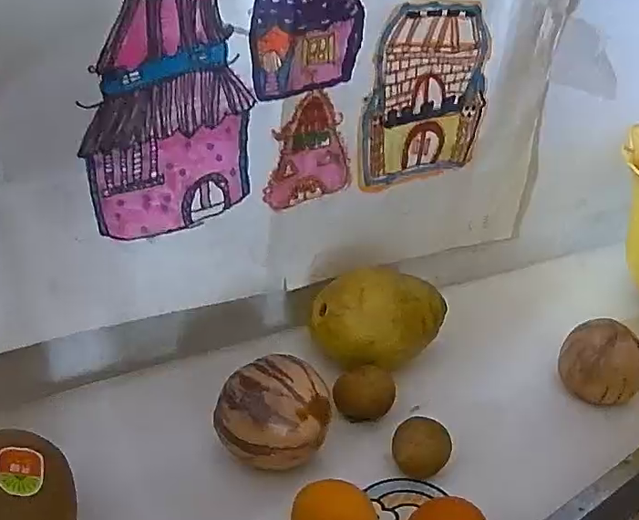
Question: How far does the spot at (326, 228) lie from the point of view of this shot? Reply in plain English.
Answer: Measured from the camera, the spot at (326, 228) is 0.357 metres away.

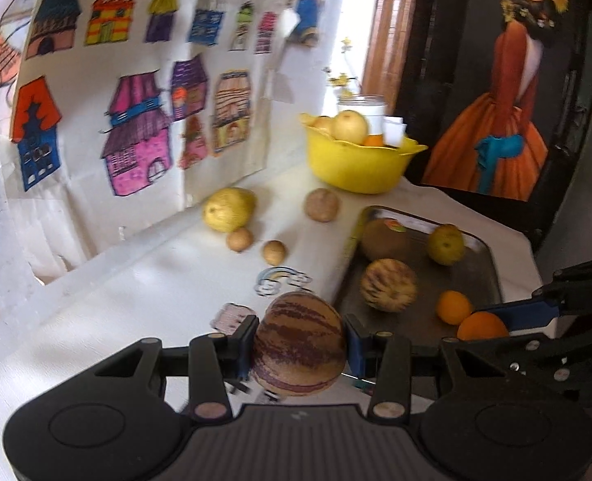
Question: How far does the spot at (507, 311) lie from the point of view of this shot? Reply in plain English.
Answer: Measured from the camera, the spot at (507, 311) is 0.145 metres away.

